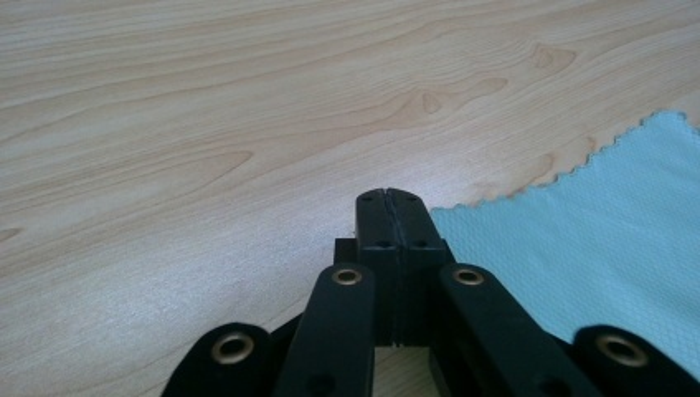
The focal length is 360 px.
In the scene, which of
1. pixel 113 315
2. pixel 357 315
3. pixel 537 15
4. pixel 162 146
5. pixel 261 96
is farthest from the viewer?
pixel 537 15

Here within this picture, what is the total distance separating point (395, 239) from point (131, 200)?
0.13 m

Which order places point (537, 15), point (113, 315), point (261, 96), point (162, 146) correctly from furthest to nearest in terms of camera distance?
point (537, 15) → point (261, 96) → point (162, 146) → point (113, 315)

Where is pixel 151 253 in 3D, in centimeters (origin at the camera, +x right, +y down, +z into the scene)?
(-8.3, 2.3, 14.8)

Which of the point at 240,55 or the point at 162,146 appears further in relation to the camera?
the point at 240,55

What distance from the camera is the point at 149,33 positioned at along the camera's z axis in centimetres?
20.6

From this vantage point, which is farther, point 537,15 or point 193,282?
point 537,15

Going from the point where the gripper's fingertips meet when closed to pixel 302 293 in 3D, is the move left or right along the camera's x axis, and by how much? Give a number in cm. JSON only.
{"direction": "left", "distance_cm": 2.9}

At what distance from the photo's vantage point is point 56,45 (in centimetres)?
19.3

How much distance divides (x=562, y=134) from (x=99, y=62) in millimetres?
263

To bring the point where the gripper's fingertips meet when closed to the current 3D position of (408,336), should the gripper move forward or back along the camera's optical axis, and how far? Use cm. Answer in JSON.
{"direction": "back", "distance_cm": 3.1}

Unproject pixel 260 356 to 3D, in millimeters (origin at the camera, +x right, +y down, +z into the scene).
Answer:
(-14, 25, 57)

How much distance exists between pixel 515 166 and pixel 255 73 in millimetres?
153

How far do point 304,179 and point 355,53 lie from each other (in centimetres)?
9.6

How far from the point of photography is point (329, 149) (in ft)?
0.60

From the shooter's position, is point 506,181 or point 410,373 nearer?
point 410,373

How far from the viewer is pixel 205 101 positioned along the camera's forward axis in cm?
18.8

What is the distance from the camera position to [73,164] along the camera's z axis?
0.16 metres

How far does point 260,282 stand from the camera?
148mm

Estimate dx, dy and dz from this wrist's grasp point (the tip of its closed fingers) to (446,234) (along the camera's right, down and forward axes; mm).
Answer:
(36, 9, 56)

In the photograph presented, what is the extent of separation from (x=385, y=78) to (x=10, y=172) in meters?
0.19

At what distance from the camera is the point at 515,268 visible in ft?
0.54

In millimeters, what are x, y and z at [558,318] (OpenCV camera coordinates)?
(90, 51, 153)

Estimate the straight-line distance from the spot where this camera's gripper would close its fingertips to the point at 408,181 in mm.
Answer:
72

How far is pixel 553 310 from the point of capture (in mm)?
156

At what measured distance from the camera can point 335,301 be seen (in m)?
0.07

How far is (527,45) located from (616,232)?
0.14 meters
